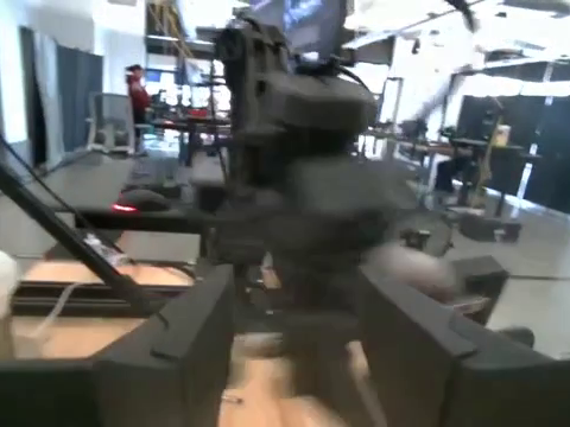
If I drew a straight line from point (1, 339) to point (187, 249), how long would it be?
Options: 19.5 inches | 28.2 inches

19.5 inches

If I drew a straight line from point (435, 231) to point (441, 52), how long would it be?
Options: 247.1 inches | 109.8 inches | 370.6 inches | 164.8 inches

109.8 inches

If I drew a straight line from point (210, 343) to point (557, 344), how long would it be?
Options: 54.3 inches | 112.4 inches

112.4 inches

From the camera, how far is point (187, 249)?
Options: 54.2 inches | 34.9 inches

34.9 inches

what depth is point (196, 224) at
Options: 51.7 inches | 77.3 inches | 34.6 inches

34.6 inches

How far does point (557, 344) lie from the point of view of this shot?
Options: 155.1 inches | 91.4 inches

91.4 inches

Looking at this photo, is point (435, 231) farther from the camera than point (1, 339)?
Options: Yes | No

Yes

